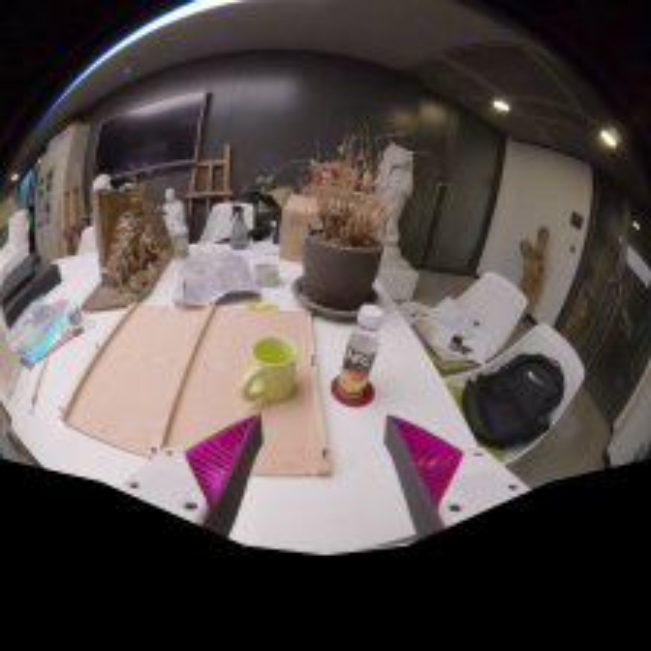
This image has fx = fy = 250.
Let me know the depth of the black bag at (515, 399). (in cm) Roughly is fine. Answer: approximately 69 centimetres
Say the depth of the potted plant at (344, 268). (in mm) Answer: approximately 642 millimetres
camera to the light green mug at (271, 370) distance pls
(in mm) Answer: approximately 399 millimetres
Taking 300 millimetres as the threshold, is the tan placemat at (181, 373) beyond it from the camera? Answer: yes
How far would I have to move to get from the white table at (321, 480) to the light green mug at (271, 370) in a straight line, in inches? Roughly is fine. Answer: approximately 8 inches
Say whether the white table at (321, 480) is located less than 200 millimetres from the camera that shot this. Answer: no
